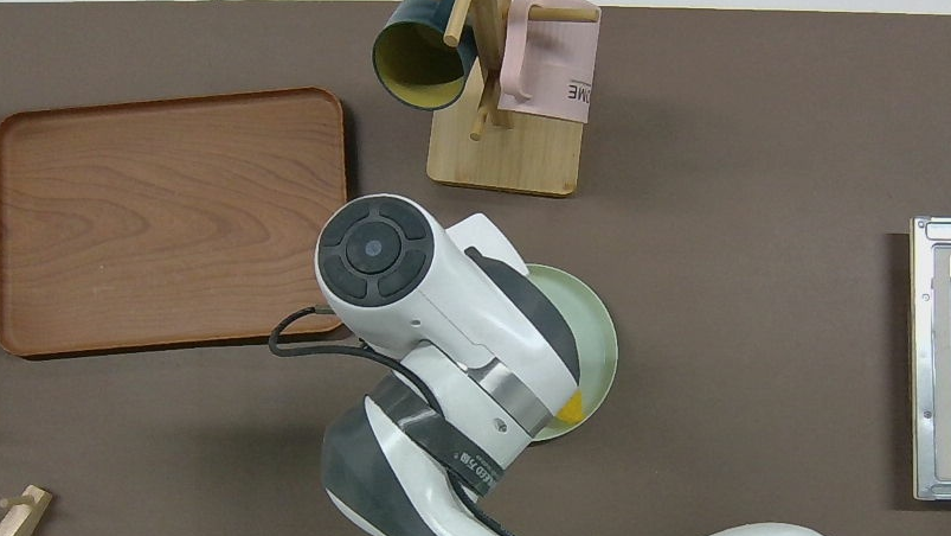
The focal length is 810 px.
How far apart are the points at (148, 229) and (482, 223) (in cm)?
44.1
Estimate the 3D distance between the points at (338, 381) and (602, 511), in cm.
30.8
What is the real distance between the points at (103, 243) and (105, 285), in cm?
4.4
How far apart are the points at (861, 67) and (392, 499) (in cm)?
71.7
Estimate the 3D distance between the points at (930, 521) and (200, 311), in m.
0.791
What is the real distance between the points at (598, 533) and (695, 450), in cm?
13.3
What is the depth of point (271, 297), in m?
0.849
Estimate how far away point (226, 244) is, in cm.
85.3
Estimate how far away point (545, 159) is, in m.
0.865
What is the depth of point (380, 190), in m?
0.875
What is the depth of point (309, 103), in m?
0.873
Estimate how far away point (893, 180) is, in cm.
87.6
